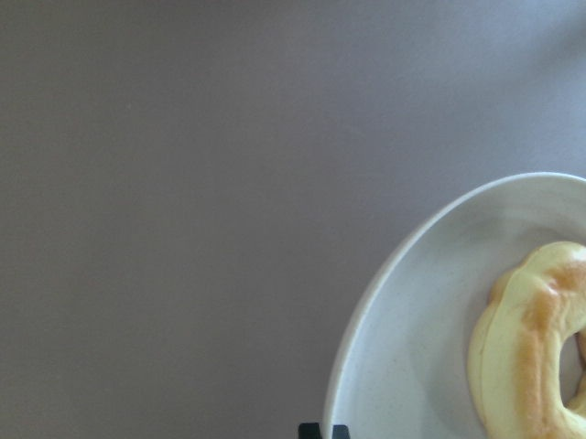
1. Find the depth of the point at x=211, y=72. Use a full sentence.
The point at x=211, y=72 appears at a camera distance of 8.5 inches.
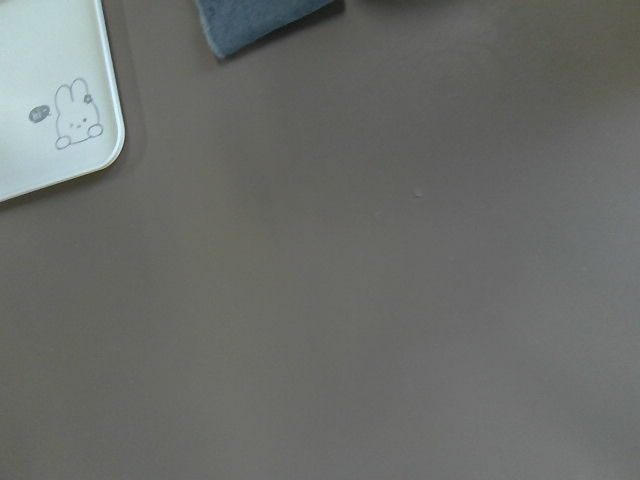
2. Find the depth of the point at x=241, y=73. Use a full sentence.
The point at x=241, y=73 appears at a camera distance of 15.9 inches.
